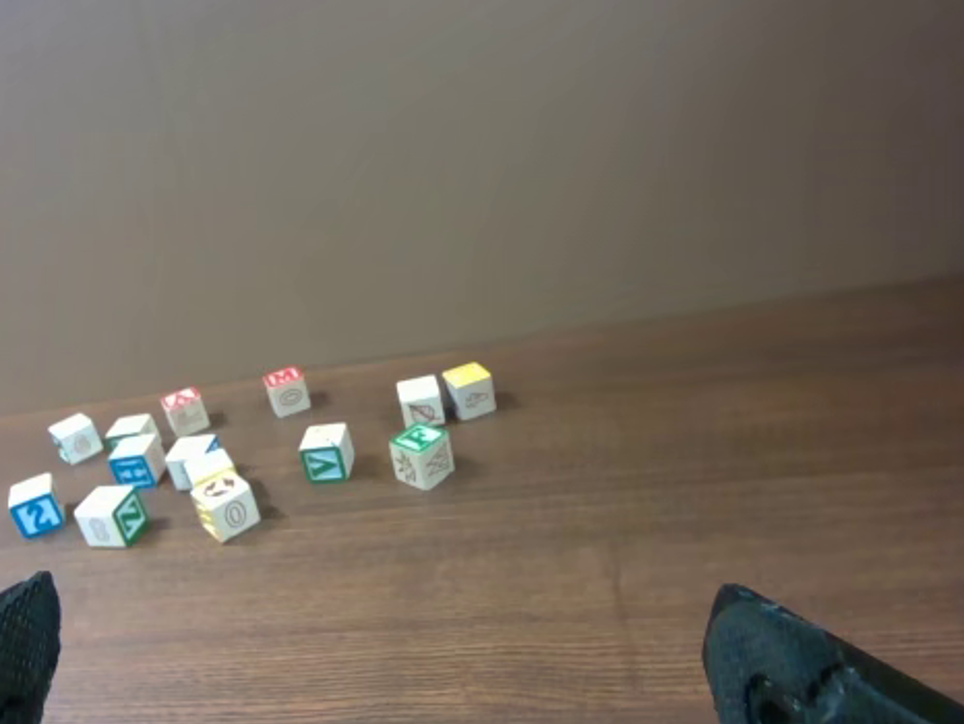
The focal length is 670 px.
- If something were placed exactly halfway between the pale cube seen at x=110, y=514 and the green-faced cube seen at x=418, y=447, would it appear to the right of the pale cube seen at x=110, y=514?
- yes
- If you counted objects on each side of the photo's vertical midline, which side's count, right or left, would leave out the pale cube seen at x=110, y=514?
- right
